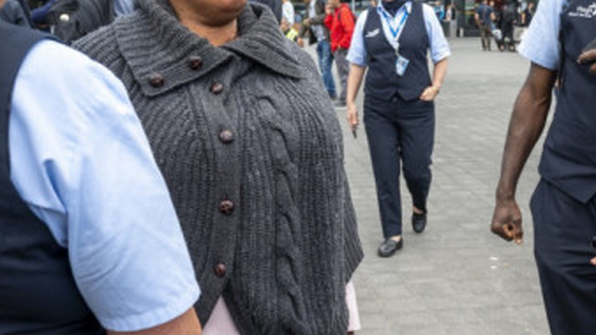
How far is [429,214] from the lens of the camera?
22.1 feet

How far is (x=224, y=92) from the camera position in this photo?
1898mm

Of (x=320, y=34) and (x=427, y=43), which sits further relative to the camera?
(x=320, y=34)

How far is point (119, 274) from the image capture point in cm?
114

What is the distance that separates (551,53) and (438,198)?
4.37m

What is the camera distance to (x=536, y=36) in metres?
2.91

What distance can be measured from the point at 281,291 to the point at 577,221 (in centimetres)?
135

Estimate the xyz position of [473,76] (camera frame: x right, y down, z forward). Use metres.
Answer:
(3.92, -2.03, 17.18)

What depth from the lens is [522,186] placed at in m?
7.51

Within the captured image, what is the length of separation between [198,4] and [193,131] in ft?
1.23

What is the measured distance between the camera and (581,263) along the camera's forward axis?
2.76m

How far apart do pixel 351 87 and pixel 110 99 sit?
17.2ft

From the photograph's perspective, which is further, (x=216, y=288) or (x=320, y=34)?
(x=320, y=34)

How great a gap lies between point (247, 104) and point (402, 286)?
340 cm

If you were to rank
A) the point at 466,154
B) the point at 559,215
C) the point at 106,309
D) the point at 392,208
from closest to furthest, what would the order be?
the point at 106,309
the point at 559,215
the point at 392,208
the point at 466,154

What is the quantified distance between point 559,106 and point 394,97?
2.91m

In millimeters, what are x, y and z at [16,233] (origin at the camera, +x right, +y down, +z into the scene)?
(-368, 87, 1048)

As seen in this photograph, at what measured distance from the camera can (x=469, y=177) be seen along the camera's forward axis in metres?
7.89

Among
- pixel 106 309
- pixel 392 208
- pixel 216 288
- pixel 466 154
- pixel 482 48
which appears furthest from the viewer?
pixel 482 48

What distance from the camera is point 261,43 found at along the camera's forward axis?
78.0 inches

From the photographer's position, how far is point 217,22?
205 centimetres

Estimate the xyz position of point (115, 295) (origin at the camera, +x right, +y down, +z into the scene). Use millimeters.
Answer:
(-266, 187, 1162)

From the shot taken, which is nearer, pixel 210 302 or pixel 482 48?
pixel 210 302
